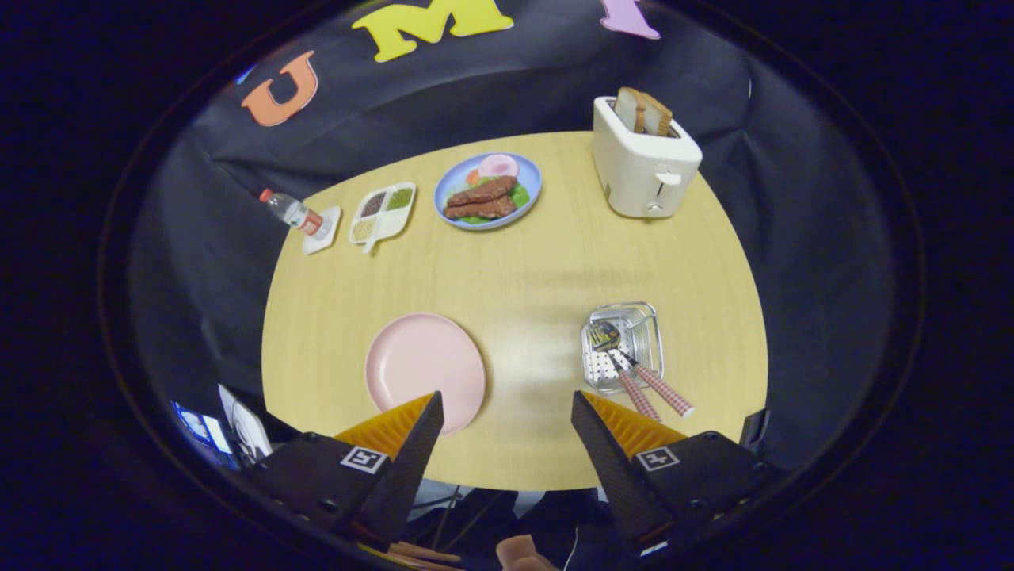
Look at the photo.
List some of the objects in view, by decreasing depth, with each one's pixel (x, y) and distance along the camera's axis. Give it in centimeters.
1. blue plate: [453, 181], 46.6 cm
2. white divided seasoning dish: [389, 220], 45.6 cm
3. brown grilled meat: [490, 190], 41.2 cm
4. brown grilled meat: [503, 206], 40.0 cm
5. pink plate: [414, 355], 36.6 cm
6. spoon with checkered handle: [604, 336], 30.2 cm
7. white toaster: [640, 175], 28.3 cm
8. fork with checkered handle: [683, 407], 16.5 cm

